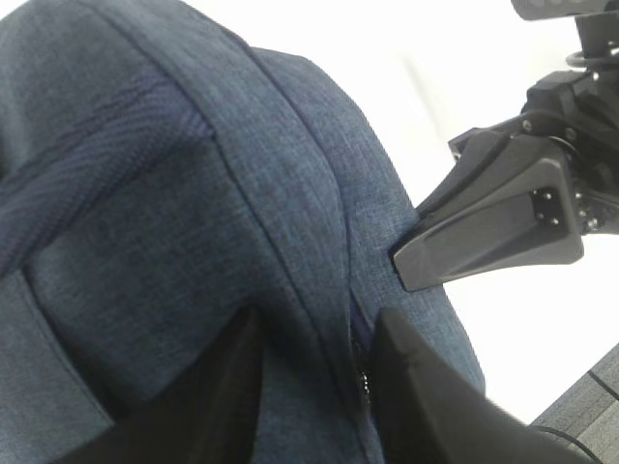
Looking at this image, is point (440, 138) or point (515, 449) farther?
point (440, 138)

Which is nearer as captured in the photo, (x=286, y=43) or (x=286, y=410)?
(x=286, y=410)

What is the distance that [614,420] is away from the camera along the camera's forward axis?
4.536ft

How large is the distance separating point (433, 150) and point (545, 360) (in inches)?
7.93

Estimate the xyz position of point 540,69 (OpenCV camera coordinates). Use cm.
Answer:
(19.7, -12.6, 41.0)

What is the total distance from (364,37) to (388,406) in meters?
0.314

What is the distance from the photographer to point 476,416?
73 mm

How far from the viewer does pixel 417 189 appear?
36.9 cm

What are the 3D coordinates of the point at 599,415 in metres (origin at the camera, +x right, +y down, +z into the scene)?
(0.834, 0.572, 1.380)

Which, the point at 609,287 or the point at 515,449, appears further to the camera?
the point at 609,287

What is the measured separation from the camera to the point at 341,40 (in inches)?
13.91

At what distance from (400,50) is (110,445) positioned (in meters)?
0.357

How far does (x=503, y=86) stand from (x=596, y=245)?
0.541ft

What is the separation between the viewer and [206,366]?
0.290 feet

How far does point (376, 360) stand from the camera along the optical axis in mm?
108

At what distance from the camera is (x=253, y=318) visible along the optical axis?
108mm

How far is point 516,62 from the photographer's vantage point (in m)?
0.403

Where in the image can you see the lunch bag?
(165, 222)
